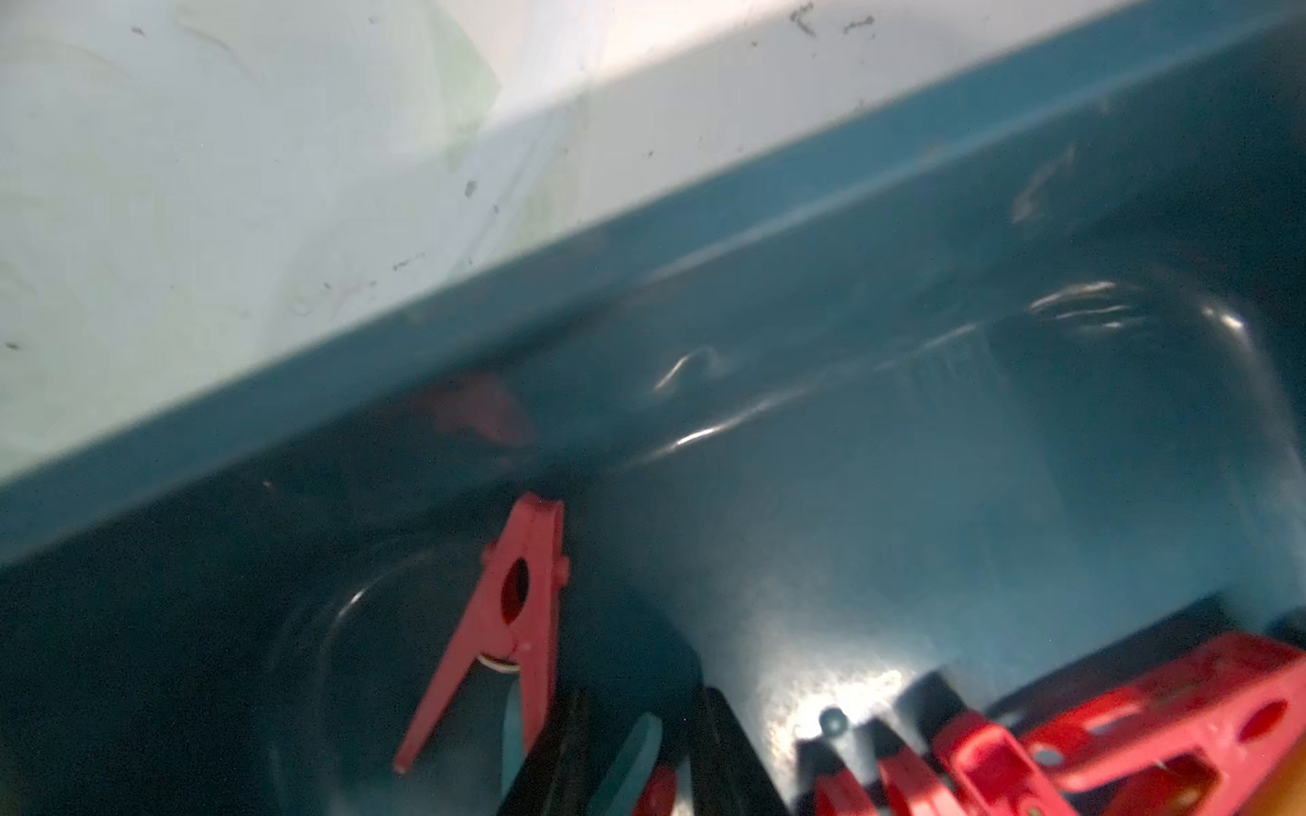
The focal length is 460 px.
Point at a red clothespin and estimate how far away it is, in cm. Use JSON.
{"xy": [510, 624], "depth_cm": 8.8}
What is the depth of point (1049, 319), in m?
0.10
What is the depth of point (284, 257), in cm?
9.6
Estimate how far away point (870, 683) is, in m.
0.09
